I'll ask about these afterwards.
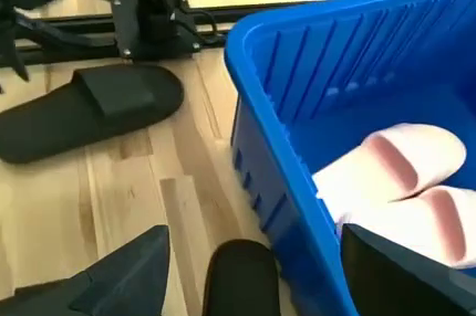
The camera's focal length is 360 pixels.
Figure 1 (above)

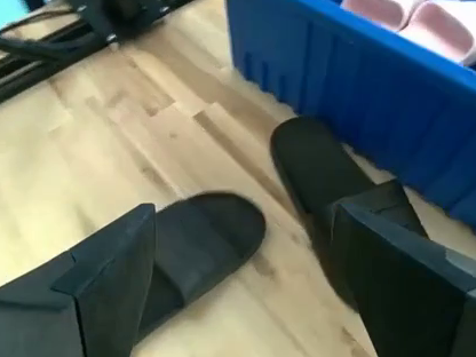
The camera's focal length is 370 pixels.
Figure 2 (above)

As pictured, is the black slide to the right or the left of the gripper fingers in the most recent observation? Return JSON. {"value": "right"}
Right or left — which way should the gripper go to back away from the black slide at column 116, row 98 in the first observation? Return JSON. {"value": "right"}
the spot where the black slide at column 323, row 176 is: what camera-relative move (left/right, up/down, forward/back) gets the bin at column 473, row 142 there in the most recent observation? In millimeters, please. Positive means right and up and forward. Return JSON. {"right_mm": -101, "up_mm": -35, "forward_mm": 101}
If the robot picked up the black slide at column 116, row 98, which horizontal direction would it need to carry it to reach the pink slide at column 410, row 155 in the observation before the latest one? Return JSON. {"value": "right"}
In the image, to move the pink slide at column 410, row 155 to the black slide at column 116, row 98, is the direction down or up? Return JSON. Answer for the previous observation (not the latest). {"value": "up"}
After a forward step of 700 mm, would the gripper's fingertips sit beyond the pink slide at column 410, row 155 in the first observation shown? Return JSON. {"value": true}
